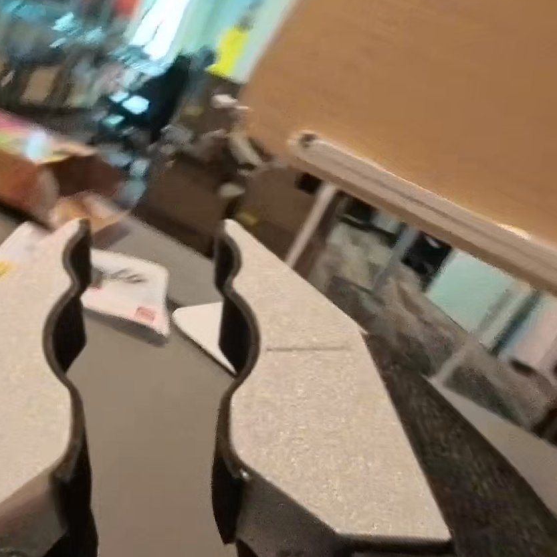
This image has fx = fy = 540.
In the real scene, the spot at pixel (59, 453) and the spot at pixel (198, 196) are separated by 9.7 feet, point to point.
Along the camera's viewing axis, the spot at pixel (374, 56) is 1.4 feet out.
From the look of it, the spot at pixel (158, 99) is 13.1 feet from the camera.
